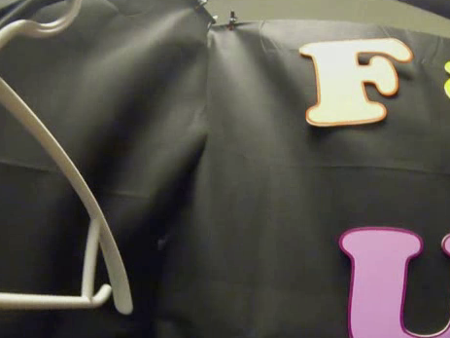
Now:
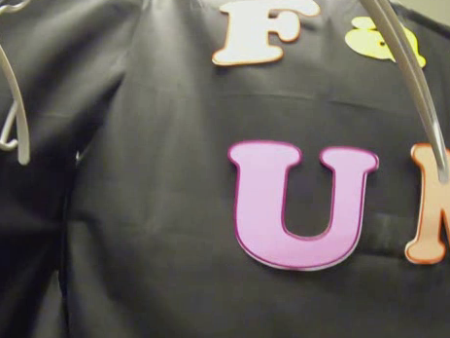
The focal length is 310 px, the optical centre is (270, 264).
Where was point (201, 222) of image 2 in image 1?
[313, 315]
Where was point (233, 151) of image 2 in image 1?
[345, 240]
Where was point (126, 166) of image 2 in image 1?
[229, 254]
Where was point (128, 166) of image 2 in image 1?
[231, 254]
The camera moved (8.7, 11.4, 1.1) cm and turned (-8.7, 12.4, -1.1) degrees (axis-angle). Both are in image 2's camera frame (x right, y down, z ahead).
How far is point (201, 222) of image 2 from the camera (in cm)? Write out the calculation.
In image 1: (313, 315)
Lens distortion: too large to triangulate
Depth ≈ 59.4 cm
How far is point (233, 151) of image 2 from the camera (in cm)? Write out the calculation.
In image 1: (345, 240)
Lens distortion: too large to triangulate
Depth ≈ 58.2 cm
